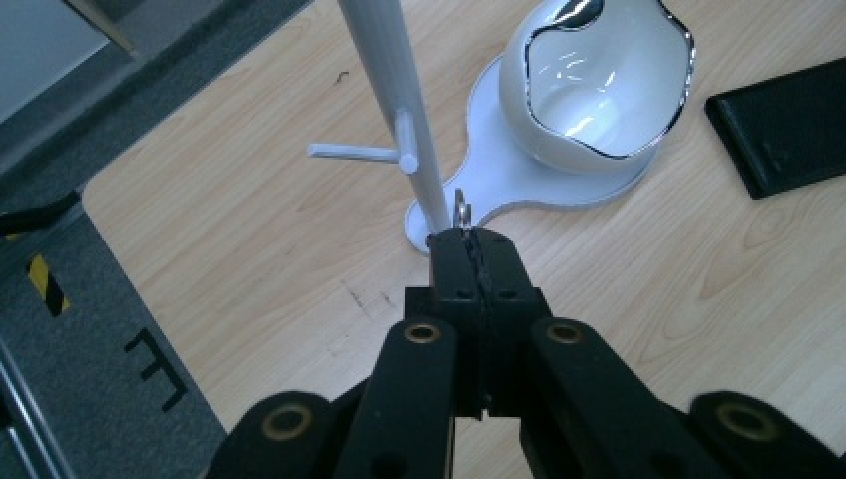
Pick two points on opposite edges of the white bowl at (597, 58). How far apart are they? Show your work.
Actual span ~ 13.4 cm
Edge pixels: (499, 85), (689, 85)
Apparent span = 689 - 499 = 190 px
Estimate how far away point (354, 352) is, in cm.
35.4
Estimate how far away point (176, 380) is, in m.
0.992
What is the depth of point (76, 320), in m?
1.063
